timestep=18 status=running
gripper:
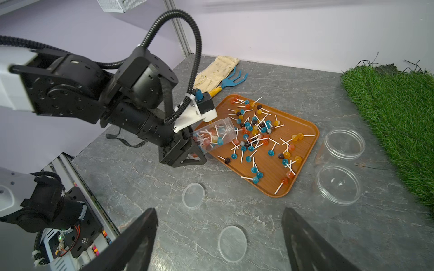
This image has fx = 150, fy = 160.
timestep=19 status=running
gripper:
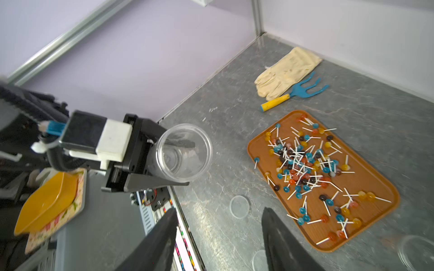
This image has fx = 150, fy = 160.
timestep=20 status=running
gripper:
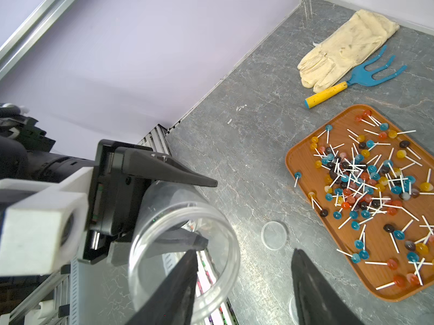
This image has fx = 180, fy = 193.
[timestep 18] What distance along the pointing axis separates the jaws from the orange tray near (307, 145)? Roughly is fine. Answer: 27cm
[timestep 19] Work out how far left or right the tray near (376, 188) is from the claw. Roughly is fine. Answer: right: 36cm
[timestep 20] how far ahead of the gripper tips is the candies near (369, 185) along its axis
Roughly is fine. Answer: 23cm
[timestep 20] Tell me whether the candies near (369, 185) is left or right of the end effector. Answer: right
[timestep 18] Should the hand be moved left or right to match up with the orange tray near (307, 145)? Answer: right
